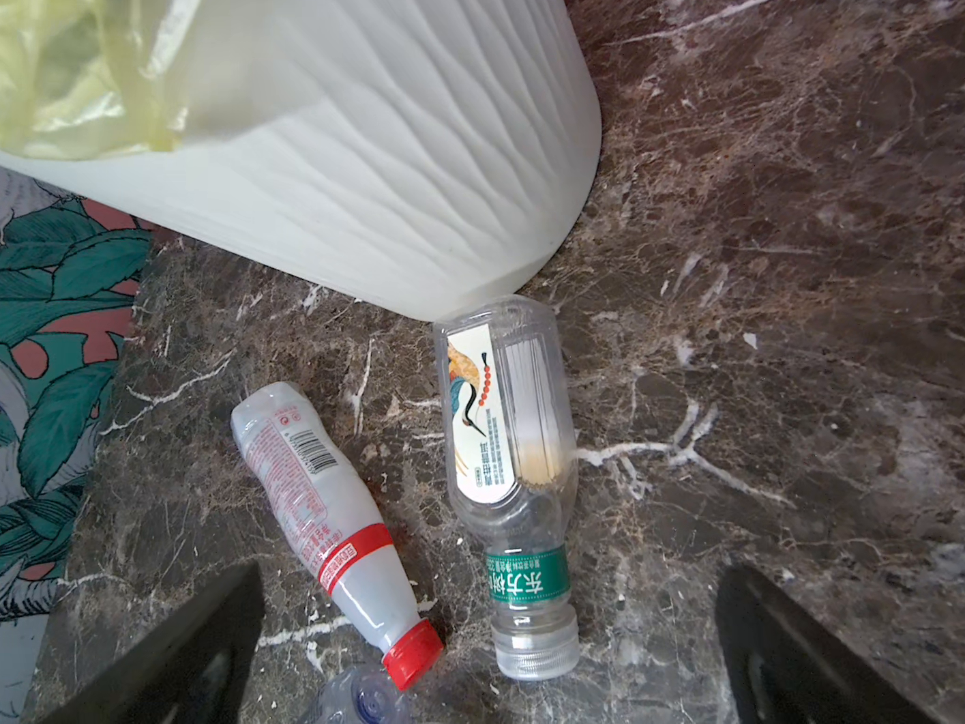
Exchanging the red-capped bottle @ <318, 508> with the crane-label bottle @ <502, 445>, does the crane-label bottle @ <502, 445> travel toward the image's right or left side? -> Left.
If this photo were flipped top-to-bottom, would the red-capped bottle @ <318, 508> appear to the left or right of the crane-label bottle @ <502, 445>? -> Left.
